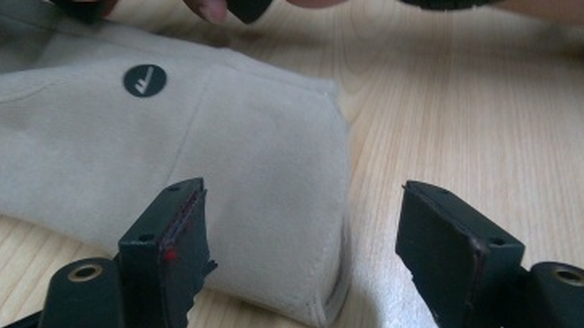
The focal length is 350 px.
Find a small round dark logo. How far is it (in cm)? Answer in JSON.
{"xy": [146, 76], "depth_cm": 12.1}
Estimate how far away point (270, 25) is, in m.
0.20
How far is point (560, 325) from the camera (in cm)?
5.3
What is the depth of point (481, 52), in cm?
19.0
